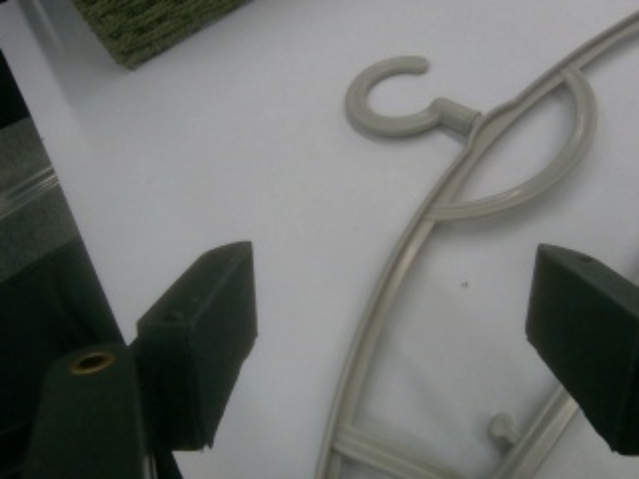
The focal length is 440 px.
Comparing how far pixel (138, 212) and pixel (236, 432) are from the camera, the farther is pixel (138, 212).
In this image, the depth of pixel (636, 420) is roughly 66 mm.
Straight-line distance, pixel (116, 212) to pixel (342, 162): 130 mm.
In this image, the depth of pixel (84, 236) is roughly 249 mm.
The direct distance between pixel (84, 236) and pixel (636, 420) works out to 259 mm.
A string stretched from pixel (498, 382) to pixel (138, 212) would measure 203 mm.
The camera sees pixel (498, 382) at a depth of 163 mm.
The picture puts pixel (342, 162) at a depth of 235 mm.
